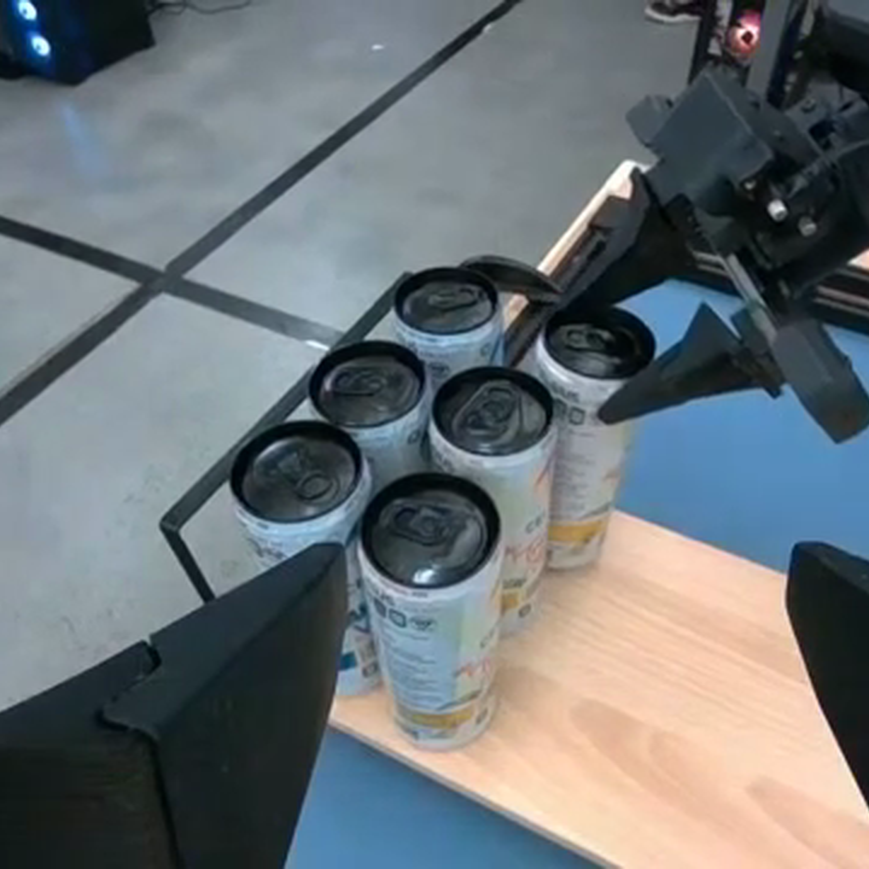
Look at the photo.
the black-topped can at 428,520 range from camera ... 12.5 inches
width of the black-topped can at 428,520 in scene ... 2.0 inches
